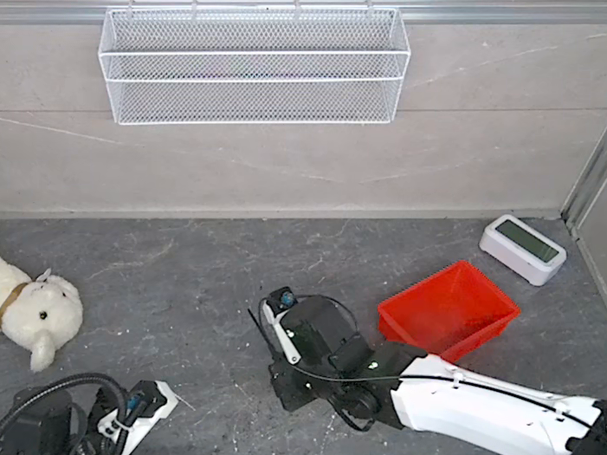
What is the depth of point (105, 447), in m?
0.670
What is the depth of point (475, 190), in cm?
124.1
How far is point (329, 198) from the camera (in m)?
1.246
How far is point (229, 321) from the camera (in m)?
1.088
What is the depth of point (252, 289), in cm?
112.4
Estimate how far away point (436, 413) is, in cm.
59.2
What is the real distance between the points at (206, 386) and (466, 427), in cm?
51.2
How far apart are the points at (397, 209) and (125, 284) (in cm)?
55.8
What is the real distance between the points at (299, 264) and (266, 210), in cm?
16.9
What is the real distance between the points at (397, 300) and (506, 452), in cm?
49.3
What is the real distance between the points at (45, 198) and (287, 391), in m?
0.699
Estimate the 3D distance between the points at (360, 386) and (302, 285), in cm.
49.1
